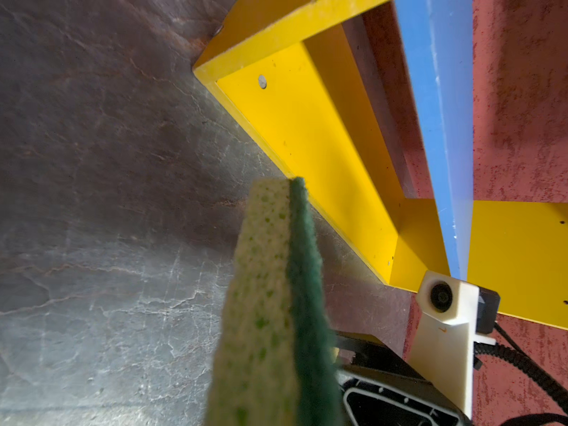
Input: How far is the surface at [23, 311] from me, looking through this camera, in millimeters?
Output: 116 mm
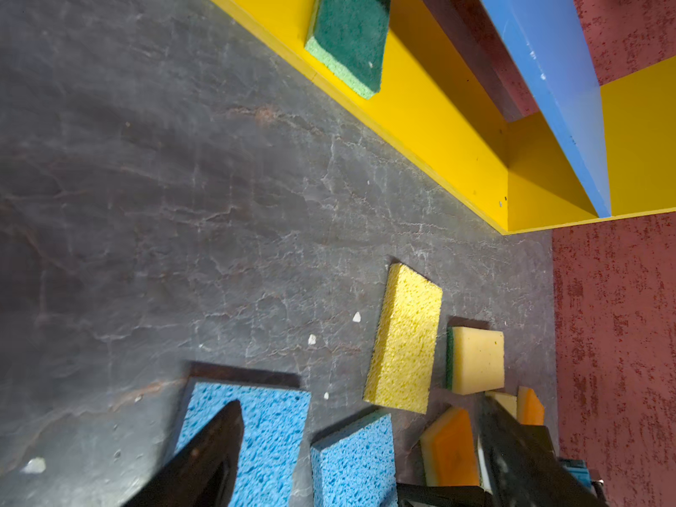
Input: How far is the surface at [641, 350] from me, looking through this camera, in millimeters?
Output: 531 mm
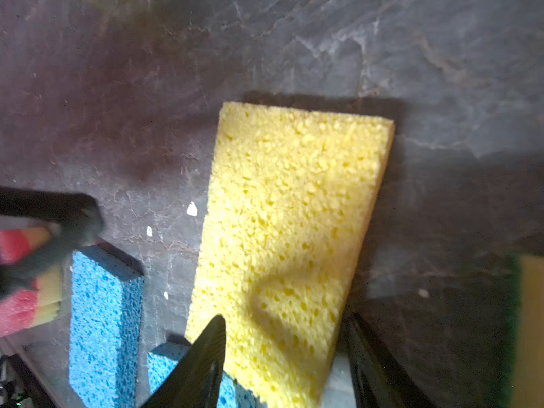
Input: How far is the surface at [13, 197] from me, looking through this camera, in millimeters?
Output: 91 mm
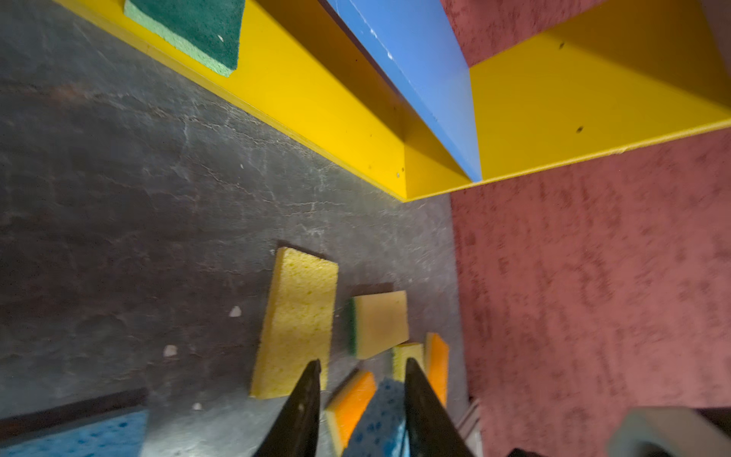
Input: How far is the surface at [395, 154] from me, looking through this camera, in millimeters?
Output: 468 mm
